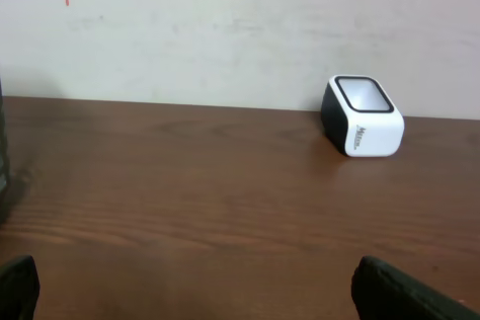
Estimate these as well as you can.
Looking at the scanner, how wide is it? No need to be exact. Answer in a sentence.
The physical width of the scanner comes out to 0.12m.

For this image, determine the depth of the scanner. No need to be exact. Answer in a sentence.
The scanner sits 0.46m from the camera.

